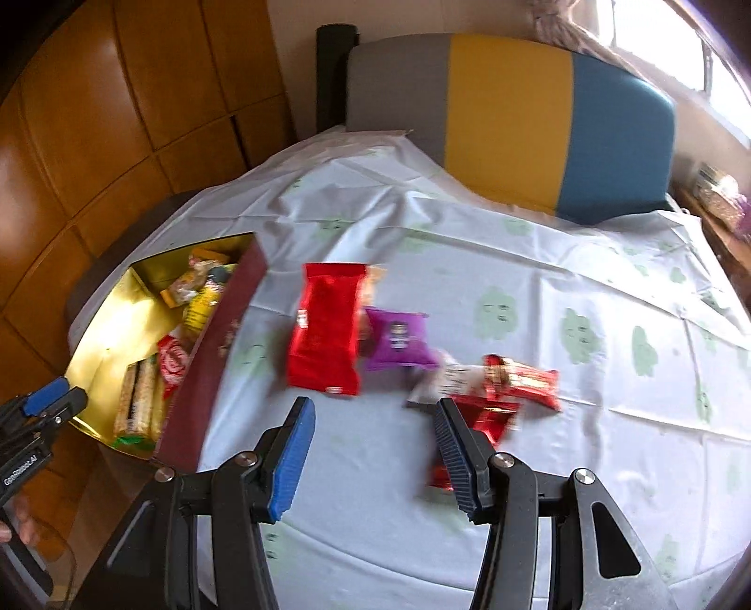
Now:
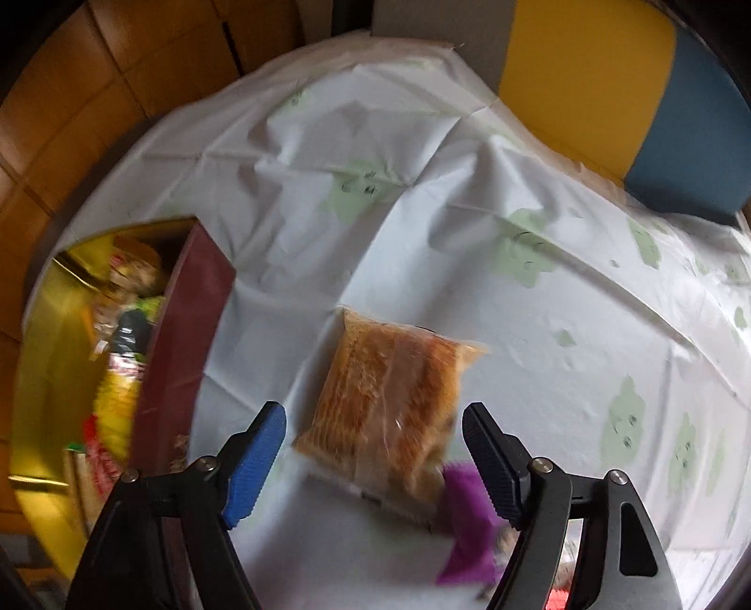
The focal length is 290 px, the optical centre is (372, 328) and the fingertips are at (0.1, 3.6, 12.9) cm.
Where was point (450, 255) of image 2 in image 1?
[376, 248]
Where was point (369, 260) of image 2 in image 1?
[332, 255]
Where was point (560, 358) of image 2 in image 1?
[437, 279]
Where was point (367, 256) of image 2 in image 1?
[331, 253]
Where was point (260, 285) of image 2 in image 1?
[282, 268]
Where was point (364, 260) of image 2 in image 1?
[330, 255]
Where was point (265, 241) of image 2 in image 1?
[284, 252]
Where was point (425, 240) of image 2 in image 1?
[363, 244]
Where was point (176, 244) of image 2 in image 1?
[238, 250]
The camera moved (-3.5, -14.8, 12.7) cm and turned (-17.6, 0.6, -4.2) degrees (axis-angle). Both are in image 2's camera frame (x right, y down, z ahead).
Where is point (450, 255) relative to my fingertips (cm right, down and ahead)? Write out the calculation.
Match in image 1: (376, 248)
Lens distortion: small
Without the rotation = (376, 248) rotated by (17.6, -0.6, 4.2) degrees = (384, 140)
Disparity in y = 140 - 255 = -115 px
Pixels from centre = 140 - 328 = -188 px
Depth = (focal length · move down - pixels from centre · move ahead) / disparity = (290 · (-14.8) - (-188) · 12.7) / (-115) = (-4292 - (-2387.6)) / (-115) = -1904.4 / (-115) = 16.6 cm
Right of the camera ≈ 4.7 cm
Down from the camera ≈ -4.3 cm
Offset = (right, down, depth) - fingertips = (4.7, -4.3, 16.6) - (0.1, 3.6, 12.9) = (4.6, -7.9, 3.7) cm
Would closing now pinch that exact spot? no
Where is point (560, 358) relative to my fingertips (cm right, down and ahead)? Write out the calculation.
Match in image 1: (437, 279)
Lens distortion: large, but it has little effect on this depth
Without the rotation = (437, 279) rotated by (17.6, -0.6, 4.2) degrees = (448, 185)
Disparity in y = 185 - 358 = -173 px
Pixels from centre = 185 - 328 = -143 px
Depth = (focal length · move down - pixels from centre · move ahead) / disparity = (290 · (-14.8) - (-143) · 12.7) / (-173) = (-4292 - (-1816.1)) / (-173) = -2475.9 / (-173) = 14.3 cm
Right of the camera ≈ 11.0 cm
Down from the camera ≈ 1.8 cm
Offset = (right, down, depth) - fingertips = (11.0, 1.8, 14.3) - (0.1, 3.6, 12.9) = (10.9, -1.8, 1.4) cm
Would closing now pinch that exact spot? no
